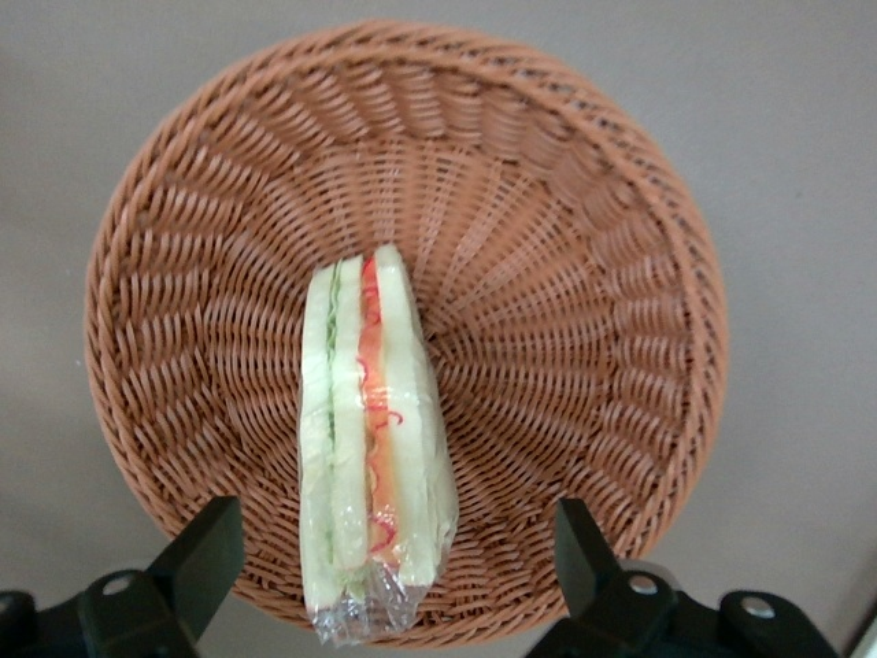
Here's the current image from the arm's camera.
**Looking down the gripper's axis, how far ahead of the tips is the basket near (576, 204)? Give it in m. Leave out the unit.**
0.110

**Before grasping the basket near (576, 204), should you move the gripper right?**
Yep

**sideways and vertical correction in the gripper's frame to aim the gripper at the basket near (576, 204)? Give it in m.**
right by 0.077, up by 0.099

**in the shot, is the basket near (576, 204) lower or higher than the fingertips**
Higher

